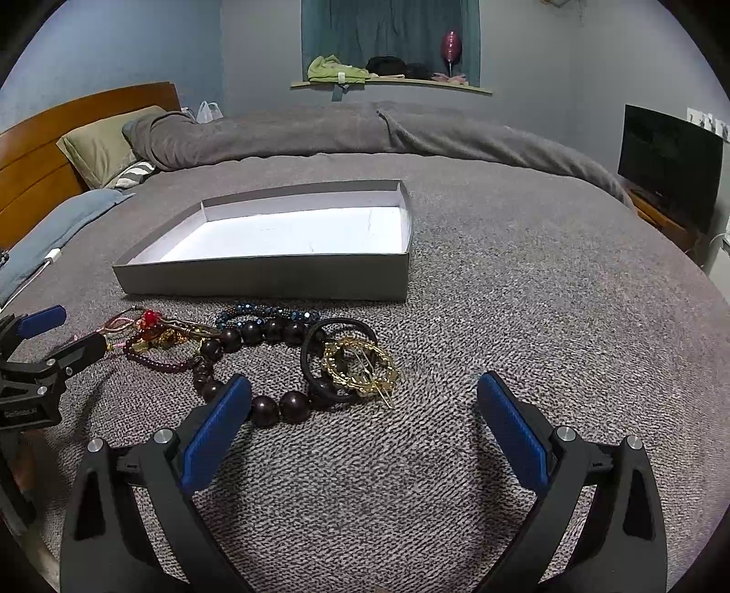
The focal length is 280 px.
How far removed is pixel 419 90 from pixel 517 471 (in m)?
2.422

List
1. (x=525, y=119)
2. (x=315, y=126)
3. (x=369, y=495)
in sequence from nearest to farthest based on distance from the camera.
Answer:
1. (x=369, y=495)
2. (x=315, y=126)
3. (x=525, y=119)

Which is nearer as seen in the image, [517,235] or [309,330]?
[309,330]

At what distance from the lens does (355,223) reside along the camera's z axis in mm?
301

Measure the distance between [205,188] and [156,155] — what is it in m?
0.615

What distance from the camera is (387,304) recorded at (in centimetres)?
19.0

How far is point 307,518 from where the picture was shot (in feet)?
0.281

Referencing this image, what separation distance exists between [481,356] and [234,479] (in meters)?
0.139

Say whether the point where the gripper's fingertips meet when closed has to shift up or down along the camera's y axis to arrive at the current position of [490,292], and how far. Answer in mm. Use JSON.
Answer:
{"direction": "up", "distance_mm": 42}

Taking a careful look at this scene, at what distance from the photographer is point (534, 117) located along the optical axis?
1.653 metres

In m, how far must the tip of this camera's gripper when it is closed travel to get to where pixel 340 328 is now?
0.051

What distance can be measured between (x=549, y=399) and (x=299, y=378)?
13.5 cm

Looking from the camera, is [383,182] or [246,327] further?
[383,182]

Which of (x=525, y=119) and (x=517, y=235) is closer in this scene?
(x=517, y=235)

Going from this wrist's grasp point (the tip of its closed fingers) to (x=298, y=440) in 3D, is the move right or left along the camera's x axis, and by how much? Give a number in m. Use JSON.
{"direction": "left", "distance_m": 0.029}

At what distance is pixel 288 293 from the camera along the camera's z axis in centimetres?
19.7

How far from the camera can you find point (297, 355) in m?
0.159

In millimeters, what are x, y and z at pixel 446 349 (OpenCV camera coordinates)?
(48, 28, 152)

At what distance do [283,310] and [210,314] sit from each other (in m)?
0.067

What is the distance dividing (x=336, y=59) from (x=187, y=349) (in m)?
2.780

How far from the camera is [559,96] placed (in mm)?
1458

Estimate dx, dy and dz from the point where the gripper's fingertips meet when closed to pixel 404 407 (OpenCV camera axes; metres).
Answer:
(0.019, 0.013, -0.006)

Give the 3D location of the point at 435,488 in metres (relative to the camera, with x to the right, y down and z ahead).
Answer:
(0.030, 0.078, 0.094)

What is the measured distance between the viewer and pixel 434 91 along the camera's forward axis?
172.0 centimetres

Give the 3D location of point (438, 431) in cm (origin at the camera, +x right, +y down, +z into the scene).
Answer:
(3.4, 5.8, 11.2)

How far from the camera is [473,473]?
96 millimetres

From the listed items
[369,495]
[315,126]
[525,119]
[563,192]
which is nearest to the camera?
[369,495]
